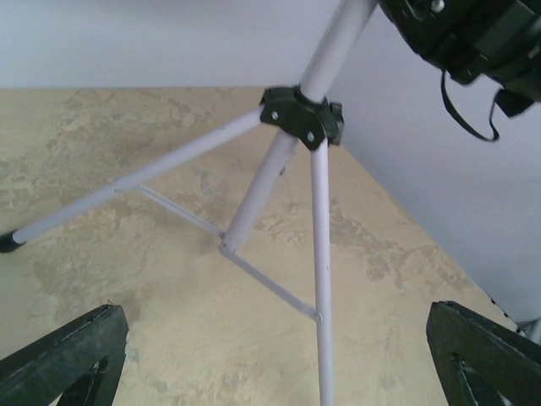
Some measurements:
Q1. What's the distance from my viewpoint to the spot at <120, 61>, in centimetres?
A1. It's about 55 centimetres away.

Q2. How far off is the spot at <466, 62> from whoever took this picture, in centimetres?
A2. 19 centimetres.

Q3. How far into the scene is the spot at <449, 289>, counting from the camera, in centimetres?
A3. Close to 58 centimetres.

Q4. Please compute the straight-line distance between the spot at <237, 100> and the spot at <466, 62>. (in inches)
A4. Just about 22 inches.

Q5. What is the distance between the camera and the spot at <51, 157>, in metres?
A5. 0.43 metres.

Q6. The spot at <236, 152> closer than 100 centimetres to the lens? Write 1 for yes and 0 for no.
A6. 1

